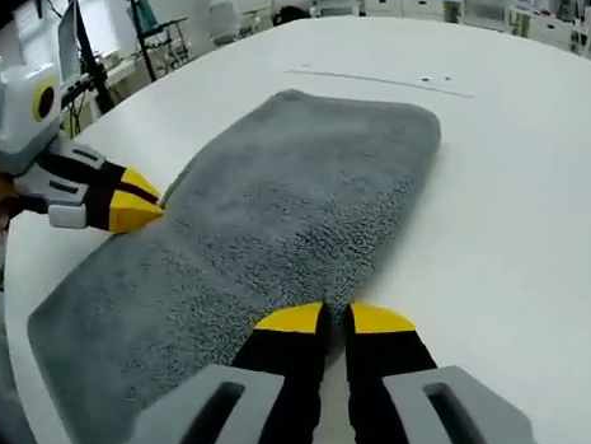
Operator: Tell me how far it is between the towel at 276,206 and the surface at 275,295.
A) 206 millimetres
B) 108 millimetres
C) 56 millimetres
D) 394 millimetres
Robot: C) 56 millimetres
Operator: I want to know how far the towel at 276,206 is from the camera.
A) 165 millimetres
B) 78 millimetres
C) 37 millimetres
D) 18 millimetres
Robot: A) 165 millimetres
Operator: Please report the distance between the lens and the surface at 275,295.
A) 250 millimetres
B) 133 millimetres
C) 37 millimetres
D) 70 millimetres
Robot: B) 133 millimetres
Operator: how far is the surface at 262,24 from the surface at 134,9 in real life
A) 5265 millimetres
B) 2143 millimetres
C) 3359 millimetres
Robot: B) 2143 millimetres
Operator: Judging from the image, how far is the surface at 516,243 from the surface at 365,110?
A) 166 millimetres
B) 646 millimetres
C) 327 millimetres
Robot: A) 166 millimetres
Operator: How do the surface at 226,266 and the surface at 365,110 compare, which is closer to the camera?
A) the surface at 365,110
B) the surface at 226,266
Robot: B) the surface at 226,266
Operator: depth from camera for the surface at 134,9
A) 1110 millimetres
B) 2241 millimetres
Robot: A) 1110 millimetres
Operator: What depth does the camera see the surface at 262,24 at?
A) 1380 millimetres
B) 2779 millimetres
Robot: B) 2779 millimetres
